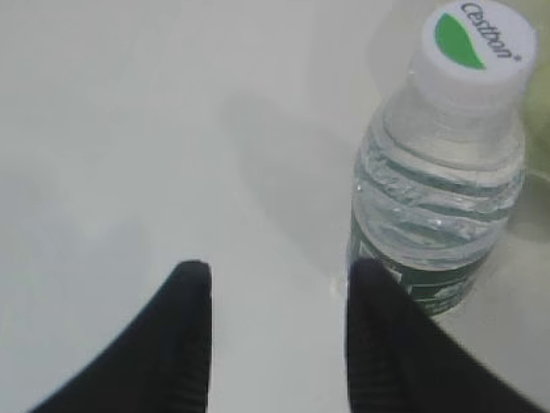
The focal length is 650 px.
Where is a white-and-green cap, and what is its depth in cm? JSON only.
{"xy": [478, 53], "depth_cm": 17.2}
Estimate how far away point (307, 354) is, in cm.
30.5
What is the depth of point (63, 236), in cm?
34.8
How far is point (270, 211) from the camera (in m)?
0.349
